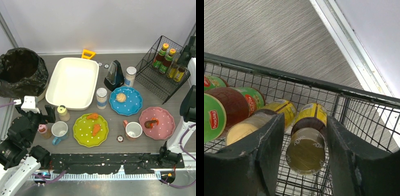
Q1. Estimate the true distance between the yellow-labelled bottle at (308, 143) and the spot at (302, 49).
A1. Around 22.4cm, point to point.

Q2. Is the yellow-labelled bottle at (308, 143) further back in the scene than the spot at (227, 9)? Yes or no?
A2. no

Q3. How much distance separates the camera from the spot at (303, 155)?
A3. Roughly 11.8cm.

